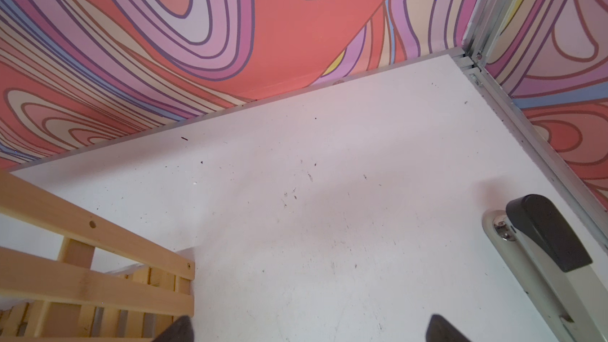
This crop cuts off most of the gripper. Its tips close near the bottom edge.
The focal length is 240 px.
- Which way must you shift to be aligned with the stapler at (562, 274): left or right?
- Right.
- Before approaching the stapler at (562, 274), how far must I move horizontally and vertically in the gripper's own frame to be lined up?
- 212 mm to the right / 63 mm down.
